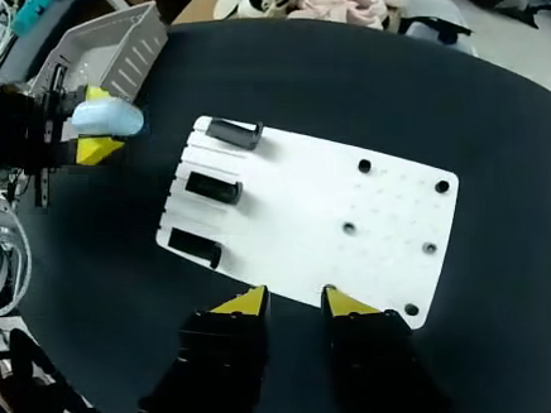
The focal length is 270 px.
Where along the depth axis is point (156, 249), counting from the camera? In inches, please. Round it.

12 inches.

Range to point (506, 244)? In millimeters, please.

200 millimeters.

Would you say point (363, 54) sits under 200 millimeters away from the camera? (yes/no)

No.

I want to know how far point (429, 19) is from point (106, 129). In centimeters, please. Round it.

134 centimeters.

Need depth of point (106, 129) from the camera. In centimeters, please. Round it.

15 centimeters.

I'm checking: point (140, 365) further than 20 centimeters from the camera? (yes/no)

Yes.

